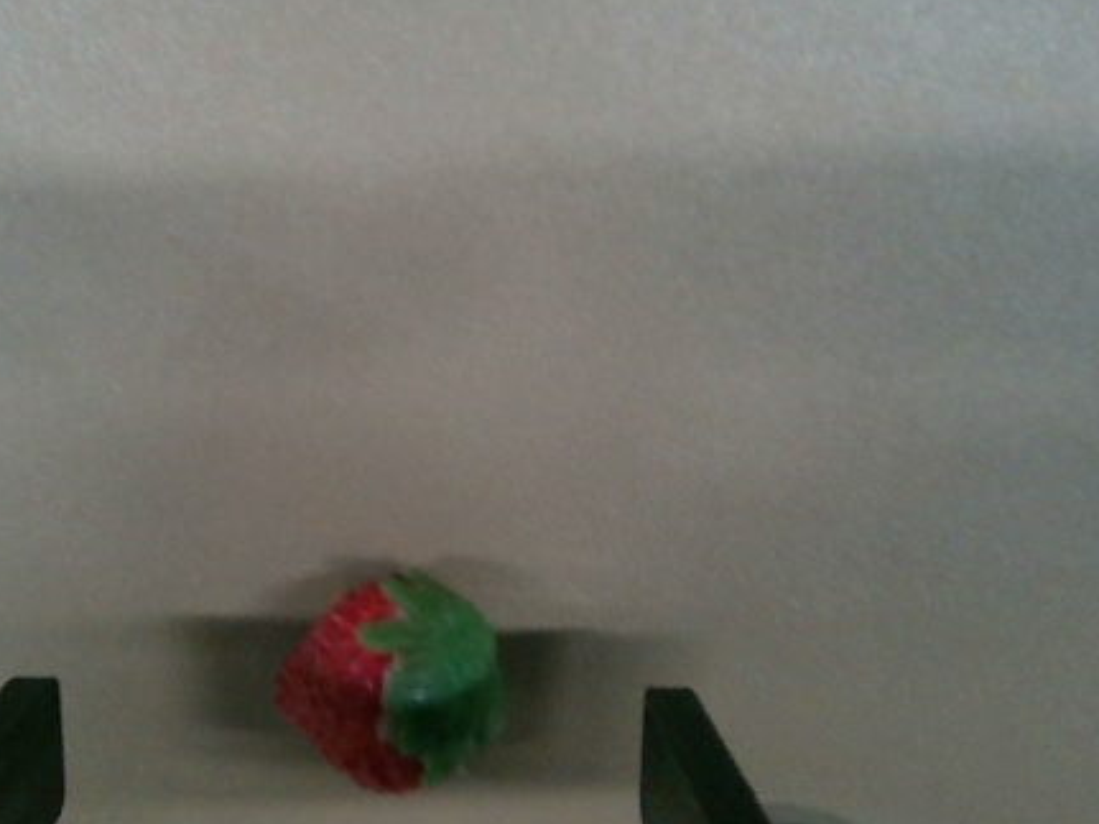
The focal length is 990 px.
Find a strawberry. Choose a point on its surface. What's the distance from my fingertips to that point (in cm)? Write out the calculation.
Where the fingertips would meet: at (354, 742), depth ≈ 16.4 cm
Strawberry: at (393, 687), depth ≈ 14.5 cm
Forward = object depth − fingertip depth = 14.5 − 16.4 = -1.9 cm
Right of the fingertips ≈ 0.7 cm
Down from the fingertips ≈ -1.5 cm
Straight-line distance = √(forward² + right² + down²) = √((-1.9)² + 0.7² + (-1.5)²) = 2.5 cm
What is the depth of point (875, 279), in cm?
14.7
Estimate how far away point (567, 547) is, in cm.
16.0
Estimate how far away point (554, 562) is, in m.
0.160
